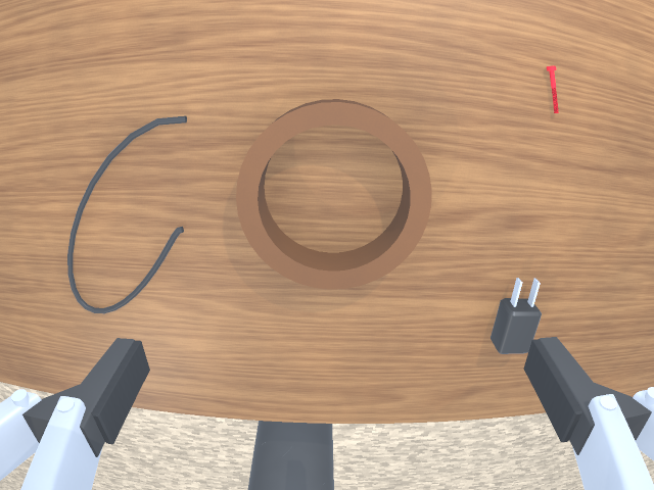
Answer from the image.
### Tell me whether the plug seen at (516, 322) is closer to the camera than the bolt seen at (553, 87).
no

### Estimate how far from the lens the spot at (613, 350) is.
28.2 centimeters

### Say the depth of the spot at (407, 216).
21.6 centimeters

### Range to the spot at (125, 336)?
27.3 centimeters

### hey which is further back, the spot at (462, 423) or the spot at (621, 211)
the spot at (462, 423)

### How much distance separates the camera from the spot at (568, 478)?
173.4 centimeters

